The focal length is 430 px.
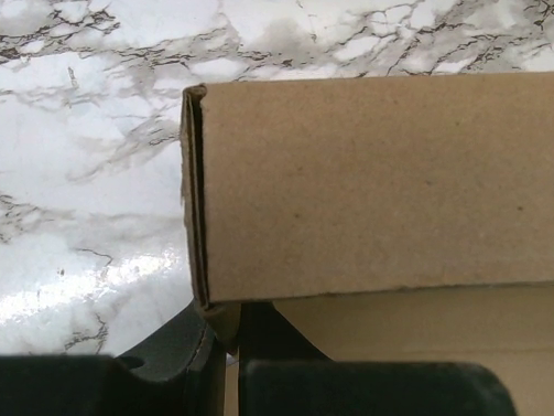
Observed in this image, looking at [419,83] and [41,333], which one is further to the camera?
[41,333]

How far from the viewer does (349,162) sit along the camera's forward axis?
79 millimetres

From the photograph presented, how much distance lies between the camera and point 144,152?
18.2 cm

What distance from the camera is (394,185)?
7.8cm

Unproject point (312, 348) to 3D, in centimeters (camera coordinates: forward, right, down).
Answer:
(8.3, 0.7, 2.7)

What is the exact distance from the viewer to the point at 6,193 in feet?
0.554

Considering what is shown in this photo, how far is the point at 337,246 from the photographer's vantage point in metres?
0.075

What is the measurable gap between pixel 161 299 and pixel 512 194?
0.442ft

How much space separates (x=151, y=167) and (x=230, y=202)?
0.115 meters

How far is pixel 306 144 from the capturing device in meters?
0.080

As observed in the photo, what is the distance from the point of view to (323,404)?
0.031 m

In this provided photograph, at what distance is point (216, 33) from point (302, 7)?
0.044 metres

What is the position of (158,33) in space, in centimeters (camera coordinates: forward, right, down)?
(19.3, -5.3, -7.8)

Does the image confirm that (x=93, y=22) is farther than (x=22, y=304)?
Yes

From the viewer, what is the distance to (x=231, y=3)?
0.202 meters

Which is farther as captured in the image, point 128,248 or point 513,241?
point 128,248

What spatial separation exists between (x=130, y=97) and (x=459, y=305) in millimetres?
168

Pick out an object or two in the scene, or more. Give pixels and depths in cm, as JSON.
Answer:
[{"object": "paper box", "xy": [395, 190], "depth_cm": 7.8}]
